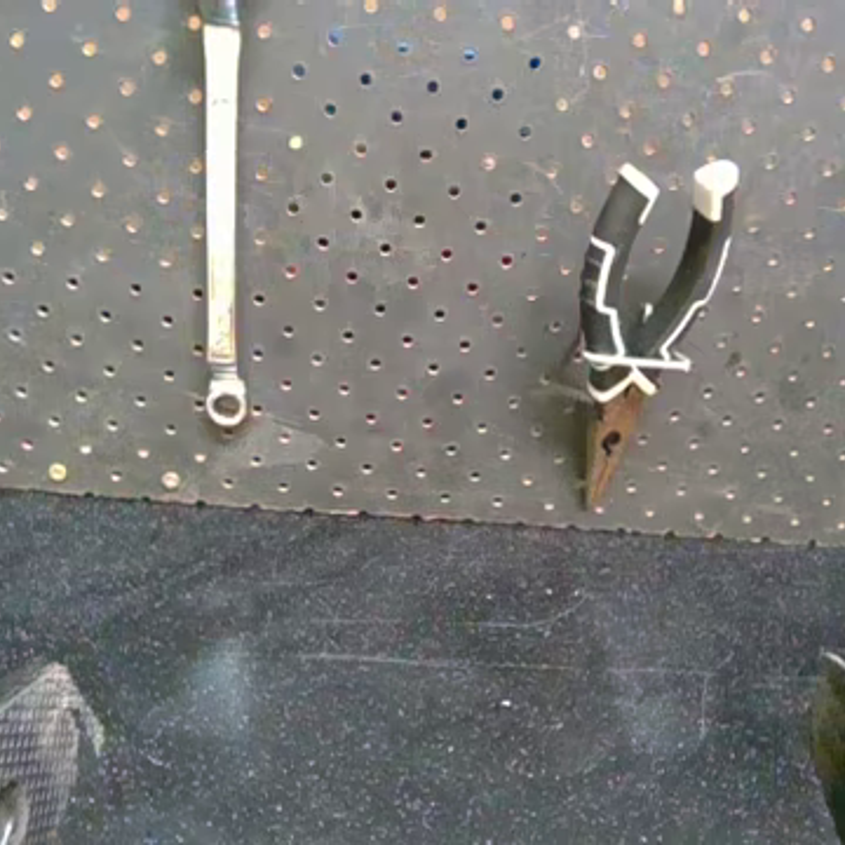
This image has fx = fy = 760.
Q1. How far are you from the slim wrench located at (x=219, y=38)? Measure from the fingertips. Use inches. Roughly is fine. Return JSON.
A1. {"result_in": 10}

